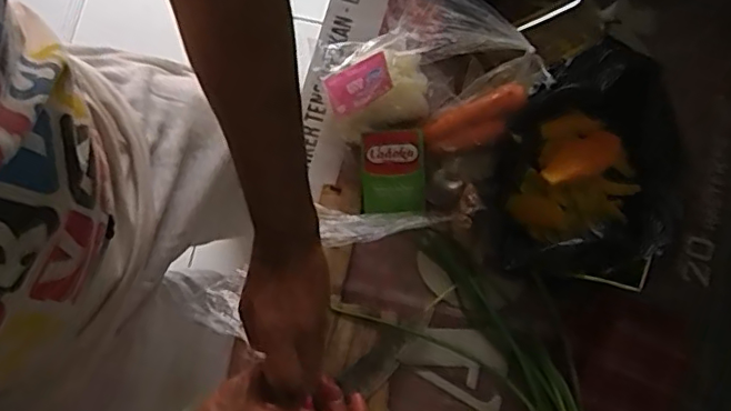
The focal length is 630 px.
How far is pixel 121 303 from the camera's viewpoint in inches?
19.72

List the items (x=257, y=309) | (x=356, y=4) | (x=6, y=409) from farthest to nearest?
(x=356, y=4)
(x=257, y=309)
(x=6, y=409)

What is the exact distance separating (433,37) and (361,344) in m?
0.31

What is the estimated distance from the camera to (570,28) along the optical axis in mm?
667

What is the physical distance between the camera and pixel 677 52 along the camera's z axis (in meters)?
0.69

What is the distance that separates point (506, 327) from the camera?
24.74 inches

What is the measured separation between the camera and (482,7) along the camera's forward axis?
59.2 centimetres

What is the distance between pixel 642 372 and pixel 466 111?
12.04 inches

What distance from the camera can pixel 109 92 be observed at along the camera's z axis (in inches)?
20.98

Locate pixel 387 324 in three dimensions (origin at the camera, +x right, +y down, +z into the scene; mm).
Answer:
(22, 120, 632)

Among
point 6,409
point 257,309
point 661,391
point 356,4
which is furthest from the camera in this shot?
point 356,4

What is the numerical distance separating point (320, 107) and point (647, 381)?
1.418ft

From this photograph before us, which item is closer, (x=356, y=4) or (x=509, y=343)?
(x=509, y=343)

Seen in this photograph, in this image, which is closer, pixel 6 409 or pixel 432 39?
pixel 6 409

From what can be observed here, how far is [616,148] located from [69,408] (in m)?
0.56

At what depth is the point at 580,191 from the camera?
64.1 cm

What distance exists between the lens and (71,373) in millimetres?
470

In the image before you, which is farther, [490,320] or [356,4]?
[356,4]

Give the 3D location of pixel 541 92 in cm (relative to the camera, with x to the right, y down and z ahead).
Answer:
(17.2, -11.0, 61.3)

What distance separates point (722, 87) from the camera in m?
0.67

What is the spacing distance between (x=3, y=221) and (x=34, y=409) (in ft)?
0.71

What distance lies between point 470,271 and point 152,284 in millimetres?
311

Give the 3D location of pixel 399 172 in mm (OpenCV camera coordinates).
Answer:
(35, -34, 654)
